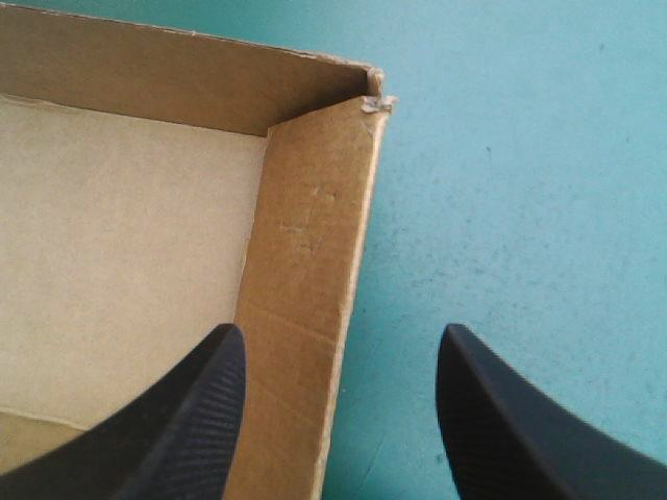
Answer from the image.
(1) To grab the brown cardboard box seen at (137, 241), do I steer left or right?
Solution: Left.
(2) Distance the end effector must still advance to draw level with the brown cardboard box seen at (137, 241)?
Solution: 154 mm or so.
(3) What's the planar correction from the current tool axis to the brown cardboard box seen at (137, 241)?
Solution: It's 107 mm left and 33 mm down in the gripper's frame.
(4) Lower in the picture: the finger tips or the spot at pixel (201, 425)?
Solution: The spot at pixel (201, 425) is lower in the picture.
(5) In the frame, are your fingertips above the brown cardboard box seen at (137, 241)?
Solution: No.
